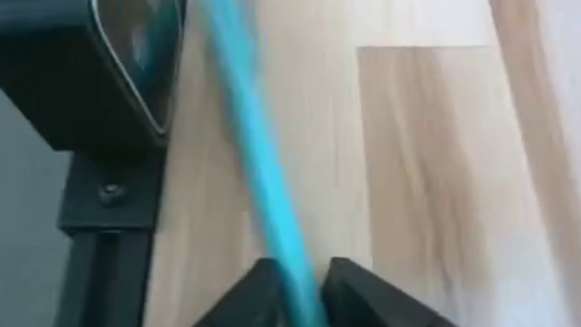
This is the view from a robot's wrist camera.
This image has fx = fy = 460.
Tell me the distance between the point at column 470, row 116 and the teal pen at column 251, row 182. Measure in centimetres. 5.7 centimetres
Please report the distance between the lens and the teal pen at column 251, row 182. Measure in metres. 0.110 metres
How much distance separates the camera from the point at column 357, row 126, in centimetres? 11.7 centimetres
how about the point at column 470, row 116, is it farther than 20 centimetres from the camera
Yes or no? no
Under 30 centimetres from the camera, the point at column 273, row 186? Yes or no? yes
